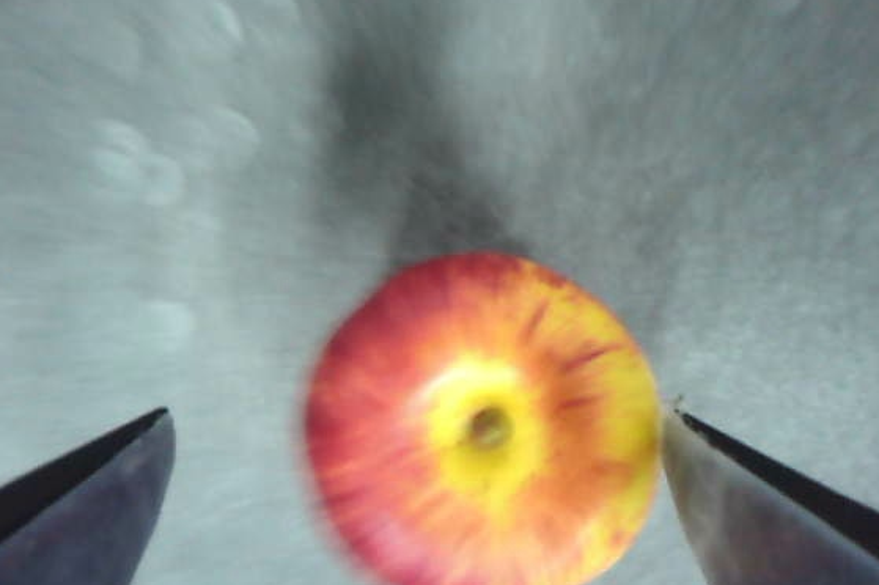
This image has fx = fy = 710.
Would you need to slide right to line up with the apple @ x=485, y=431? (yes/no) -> yes
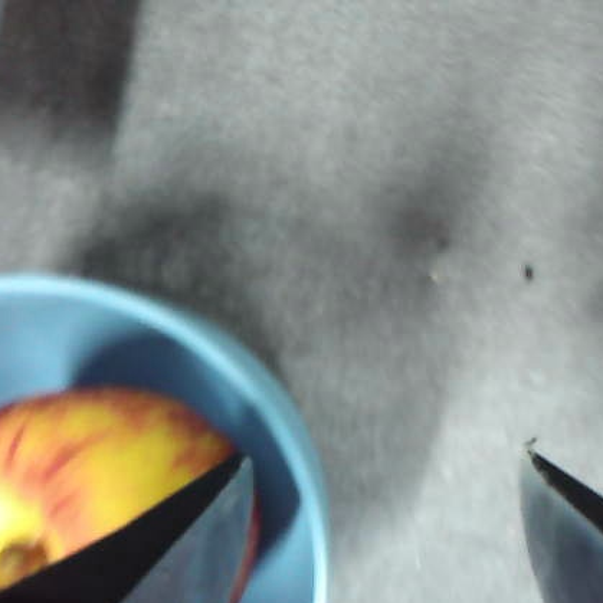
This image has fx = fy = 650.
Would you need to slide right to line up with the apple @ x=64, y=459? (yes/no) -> no
